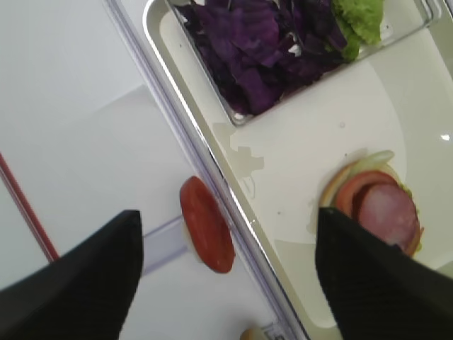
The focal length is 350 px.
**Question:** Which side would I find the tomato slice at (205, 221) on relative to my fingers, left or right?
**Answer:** left

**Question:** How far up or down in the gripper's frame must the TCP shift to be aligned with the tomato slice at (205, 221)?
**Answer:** down by 8.5 cm

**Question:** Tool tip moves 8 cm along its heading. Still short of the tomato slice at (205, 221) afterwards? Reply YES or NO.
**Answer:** YES

